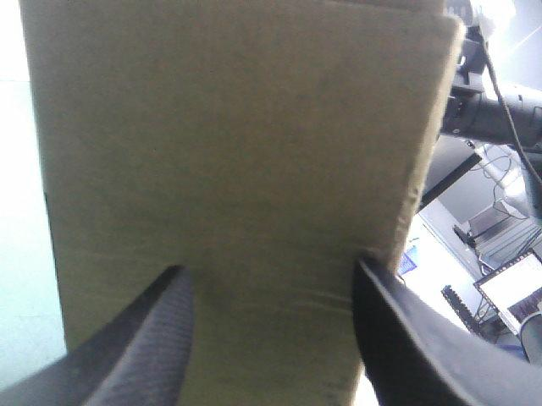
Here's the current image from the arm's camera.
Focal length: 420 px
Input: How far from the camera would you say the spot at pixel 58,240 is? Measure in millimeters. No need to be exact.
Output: 131 mm.
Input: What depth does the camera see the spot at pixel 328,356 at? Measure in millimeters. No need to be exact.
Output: Looks like 132 mm.
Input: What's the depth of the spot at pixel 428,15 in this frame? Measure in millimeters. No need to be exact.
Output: Depth: 95 mm.
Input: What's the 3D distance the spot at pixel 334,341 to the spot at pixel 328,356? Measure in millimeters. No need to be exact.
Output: Roughly 6 mm in a straight line.
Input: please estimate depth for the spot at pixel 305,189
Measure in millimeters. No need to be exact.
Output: It's 114 mm away.
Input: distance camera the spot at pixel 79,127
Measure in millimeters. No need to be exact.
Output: 117 mm from the camera.
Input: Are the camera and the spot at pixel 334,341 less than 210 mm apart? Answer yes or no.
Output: yes
